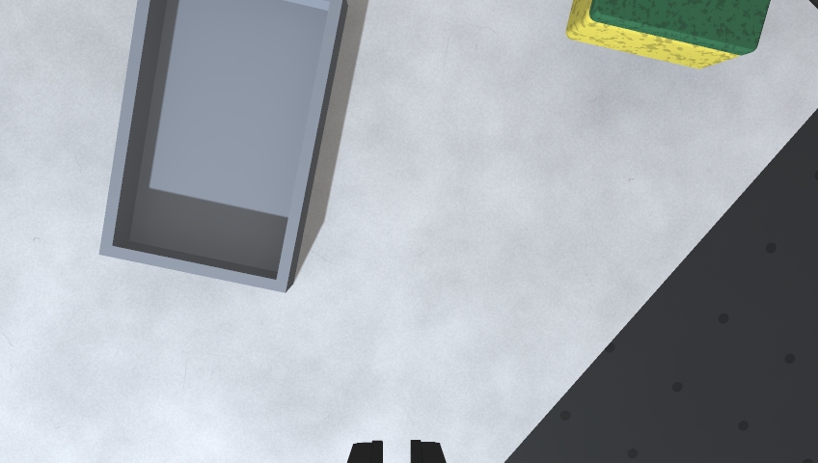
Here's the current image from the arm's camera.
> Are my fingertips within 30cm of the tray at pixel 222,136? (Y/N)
Y
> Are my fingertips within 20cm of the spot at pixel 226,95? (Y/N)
Y
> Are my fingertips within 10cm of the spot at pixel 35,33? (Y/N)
N
